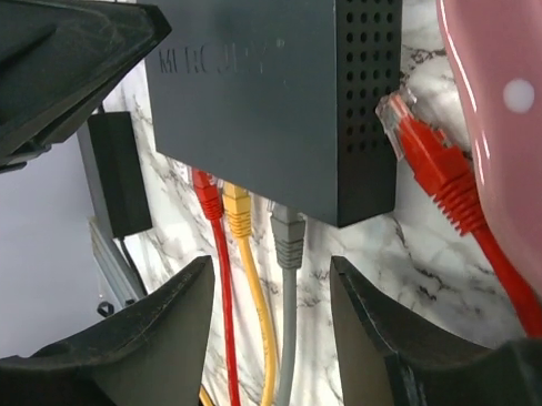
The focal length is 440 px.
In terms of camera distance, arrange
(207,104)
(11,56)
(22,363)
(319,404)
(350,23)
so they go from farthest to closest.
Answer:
(319,404) > (207,104) > (11,56) > (350,23) > (22,363)

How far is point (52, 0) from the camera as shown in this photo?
0.521 ft

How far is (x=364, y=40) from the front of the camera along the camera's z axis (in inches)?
4.65

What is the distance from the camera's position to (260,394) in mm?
270

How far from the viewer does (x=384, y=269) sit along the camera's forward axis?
0.151 m

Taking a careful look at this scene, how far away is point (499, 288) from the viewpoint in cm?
11.5

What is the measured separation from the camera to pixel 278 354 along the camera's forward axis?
23.5cm

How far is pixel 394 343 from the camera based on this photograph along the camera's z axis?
74mm

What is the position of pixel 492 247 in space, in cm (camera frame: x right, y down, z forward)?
(5.6, 1.1, 10.7)

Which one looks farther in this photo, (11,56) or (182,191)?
(182,191)

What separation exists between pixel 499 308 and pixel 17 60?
0.591ft

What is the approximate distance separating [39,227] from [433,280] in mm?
638

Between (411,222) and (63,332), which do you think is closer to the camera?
(411,222)

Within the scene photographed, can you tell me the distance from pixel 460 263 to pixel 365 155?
0.042m

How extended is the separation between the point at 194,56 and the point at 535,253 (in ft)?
0.492

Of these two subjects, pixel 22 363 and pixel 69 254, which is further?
pixel 69 254

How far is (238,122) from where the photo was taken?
0.165m

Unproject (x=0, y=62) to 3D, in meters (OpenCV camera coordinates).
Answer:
(-0.096, -0.050, 0.157)

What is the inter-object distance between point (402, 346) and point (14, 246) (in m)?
0.684

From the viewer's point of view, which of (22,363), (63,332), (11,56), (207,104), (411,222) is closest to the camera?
(22,363)

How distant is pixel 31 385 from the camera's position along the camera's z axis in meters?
0.046

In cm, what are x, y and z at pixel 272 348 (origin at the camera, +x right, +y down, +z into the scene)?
(0.1, 7.8, 23.1)
